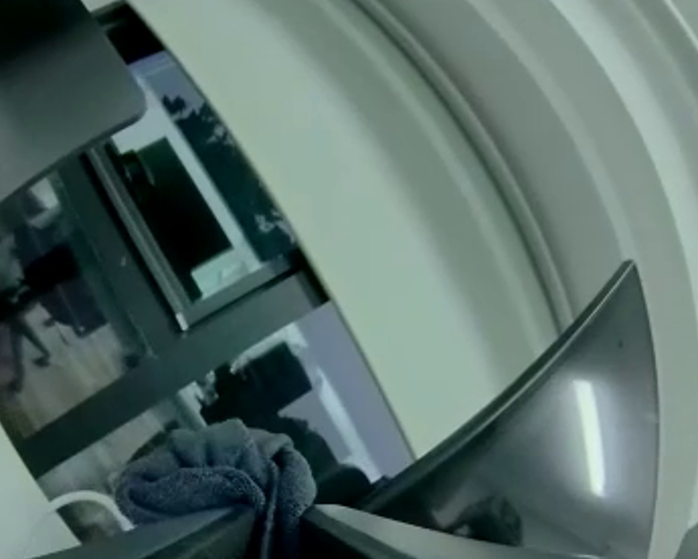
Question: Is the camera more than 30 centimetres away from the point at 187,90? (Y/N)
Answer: Y.

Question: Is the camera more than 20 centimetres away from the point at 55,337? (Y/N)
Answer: Y.

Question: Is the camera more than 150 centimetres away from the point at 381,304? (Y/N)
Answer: N.

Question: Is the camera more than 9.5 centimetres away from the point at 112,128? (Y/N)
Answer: Y.

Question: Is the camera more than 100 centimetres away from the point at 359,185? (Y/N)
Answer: N.

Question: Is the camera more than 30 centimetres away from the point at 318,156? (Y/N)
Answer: Y.

